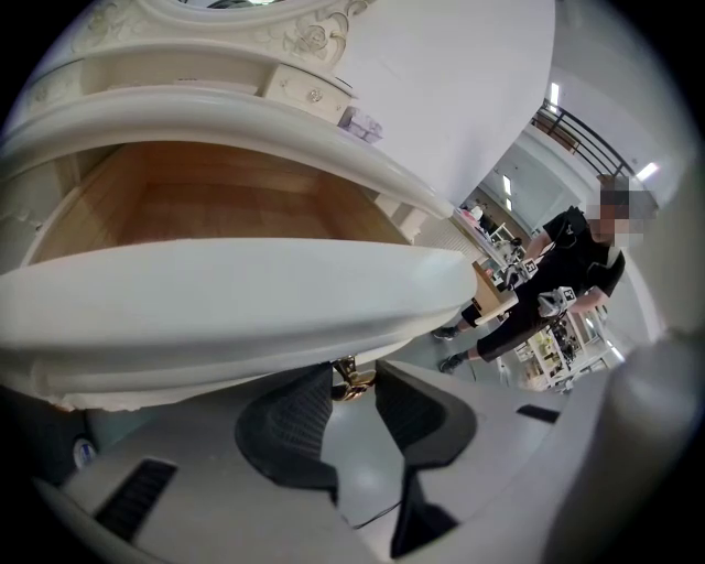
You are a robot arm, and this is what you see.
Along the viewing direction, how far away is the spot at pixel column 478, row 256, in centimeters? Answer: 63.0 centimeters.
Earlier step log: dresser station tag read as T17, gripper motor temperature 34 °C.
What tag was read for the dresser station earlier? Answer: The dresser station tag was read as T17.
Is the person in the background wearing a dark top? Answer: Yes, a black one.
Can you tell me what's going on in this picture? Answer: A black-fingered gripper is at the metal handle of an open drawer in an ornate cream-coloured dresser, while a person in dark clothes stands in the background of a bright indoor space.
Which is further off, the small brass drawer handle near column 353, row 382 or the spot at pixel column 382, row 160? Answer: The spot at pixel column 382, row 160.
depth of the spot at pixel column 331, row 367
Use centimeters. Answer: 9.3 centimeters.
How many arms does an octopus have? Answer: An octopus has eight arms.
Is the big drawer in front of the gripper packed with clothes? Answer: No, the part of the drawer that can be seen is empty.
